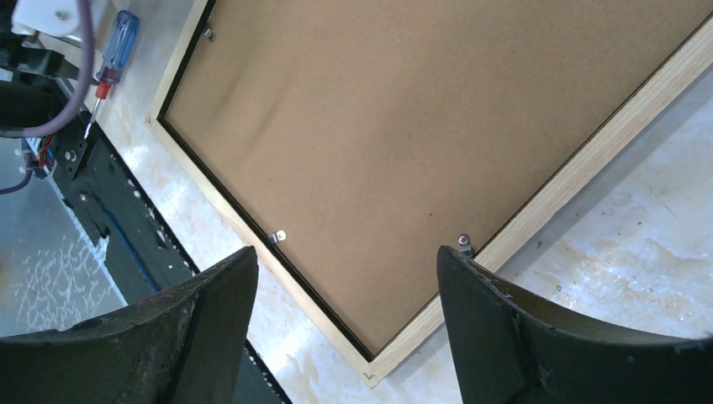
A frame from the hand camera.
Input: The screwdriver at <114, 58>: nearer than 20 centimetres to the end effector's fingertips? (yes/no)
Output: No
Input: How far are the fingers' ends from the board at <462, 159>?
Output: ~12.5 centimetres
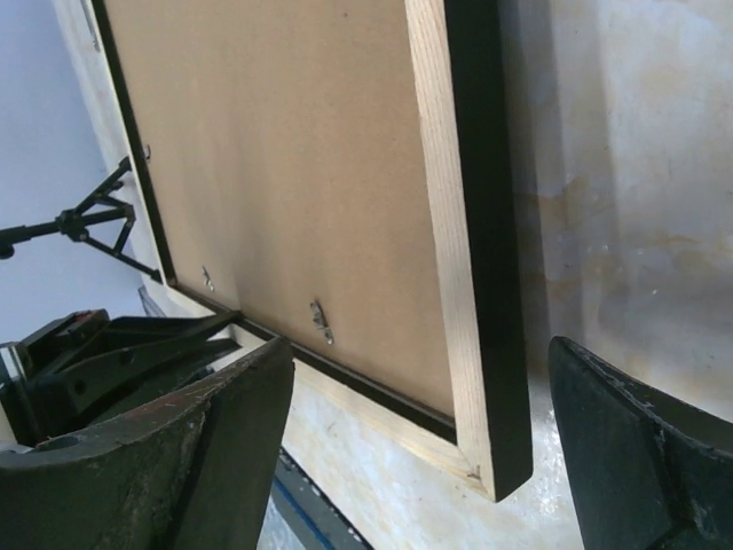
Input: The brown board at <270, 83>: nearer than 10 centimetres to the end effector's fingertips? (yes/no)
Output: No
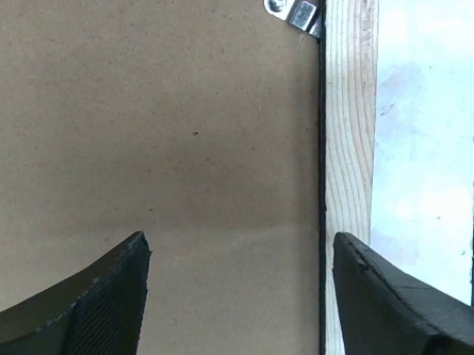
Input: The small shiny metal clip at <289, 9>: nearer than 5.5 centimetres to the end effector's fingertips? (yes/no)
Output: No
